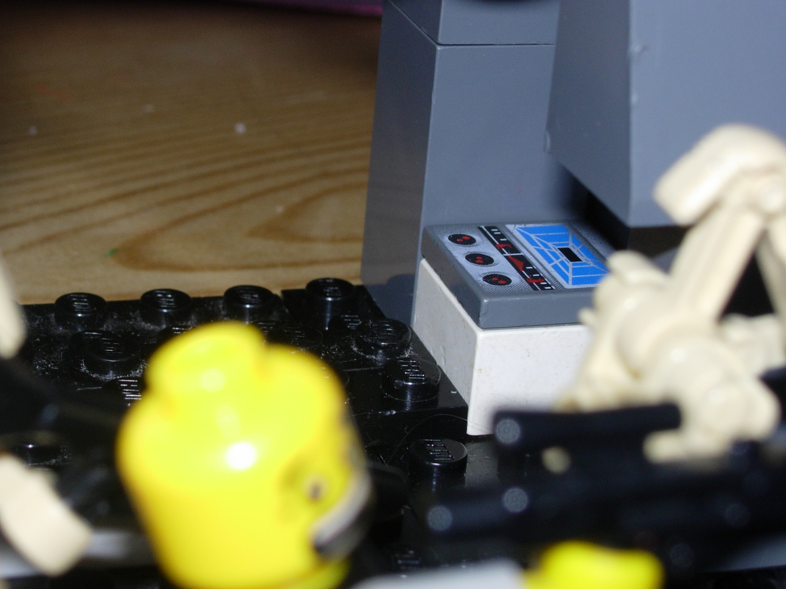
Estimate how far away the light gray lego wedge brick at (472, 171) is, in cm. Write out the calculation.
Endpoints: (392, 3), (392, 316)
True size ≈ 2.9 cm
Size in the image = 316 − 3 = 313 px
Focal length ≈ 2210 px
Distance = focal length × true size / size in the image = 2210 × 2.9 / 313 = 20.5 cm
